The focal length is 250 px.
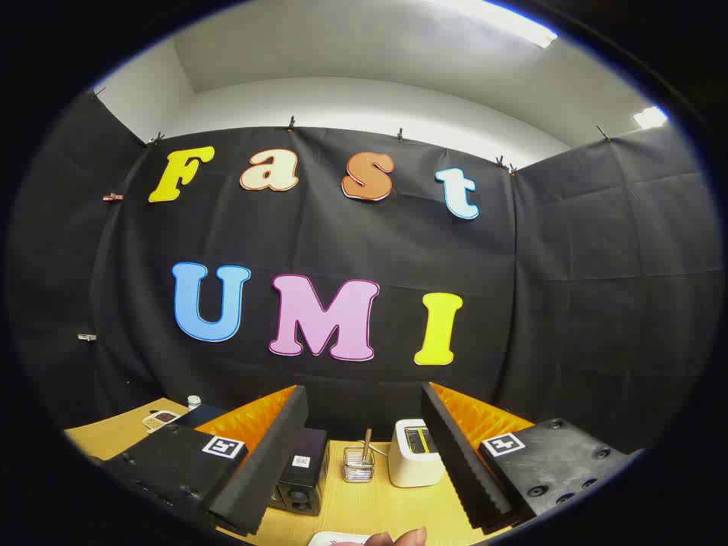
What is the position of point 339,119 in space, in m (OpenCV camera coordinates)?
(-0.128, -0.902, 1.036)

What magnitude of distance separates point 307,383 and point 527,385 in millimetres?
854

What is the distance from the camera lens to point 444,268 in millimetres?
880

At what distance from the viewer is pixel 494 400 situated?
83.3 centimetres

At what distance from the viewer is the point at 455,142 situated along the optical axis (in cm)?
107.1

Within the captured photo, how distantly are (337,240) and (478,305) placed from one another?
597 millimetres

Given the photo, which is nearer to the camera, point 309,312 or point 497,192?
point 309,312

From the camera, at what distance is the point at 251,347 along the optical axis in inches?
30.05

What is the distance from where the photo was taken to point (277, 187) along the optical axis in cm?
86.3

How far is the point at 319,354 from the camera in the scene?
786 mm

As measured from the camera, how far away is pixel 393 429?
29.88 inches

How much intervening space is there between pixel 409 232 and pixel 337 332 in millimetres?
480

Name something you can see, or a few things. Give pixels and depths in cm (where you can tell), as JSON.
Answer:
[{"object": "white-capped bottle", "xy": [195, 403]}, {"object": "stick", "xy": [367, 441], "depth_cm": 49.6}, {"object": "white plate", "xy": [334, 538]}, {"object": "wooden table", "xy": [373, 507]}, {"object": "dark top panel", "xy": [414, 442], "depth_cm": 44.9}, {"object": "small dish", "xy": [160, 420]}]

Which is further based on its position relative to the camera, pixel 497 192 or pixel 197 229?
pixel 497 192

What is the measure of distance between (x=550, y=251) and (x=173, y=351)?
5.147 feet

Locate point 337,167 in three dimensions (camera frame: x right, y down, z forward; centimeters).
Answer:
(-10.3, -47.4, 89.4)

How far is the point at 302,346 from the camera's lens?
0.784 meters

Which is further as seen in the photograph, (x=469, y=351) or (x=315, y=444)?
(x=469, y=351)
